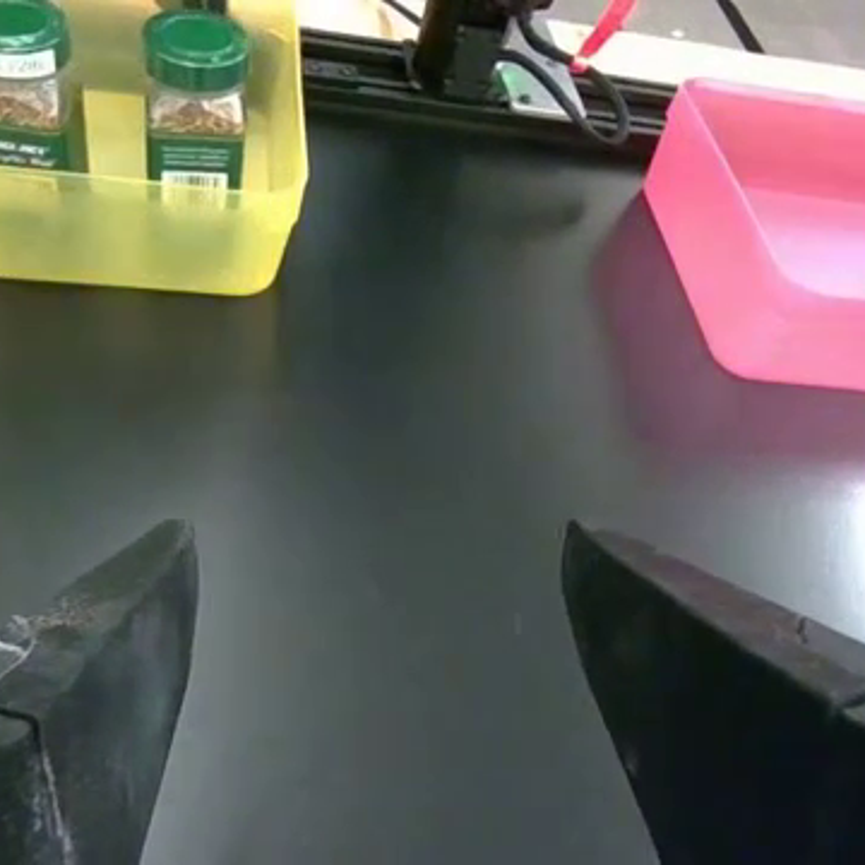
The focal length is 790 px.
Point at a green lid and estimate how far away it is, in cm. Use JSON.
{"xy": [193, 39], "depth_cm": 31.5}
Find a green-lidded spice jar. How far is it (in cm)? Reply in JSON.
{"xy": [18, 94], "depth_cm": 30.4}
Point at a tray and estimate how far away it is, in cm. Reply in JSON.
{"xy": [818, 193], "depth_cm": 51.3}
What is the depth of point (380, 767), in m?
0.261
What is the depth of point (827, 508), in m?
0.359
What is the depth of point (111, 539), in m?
0.295
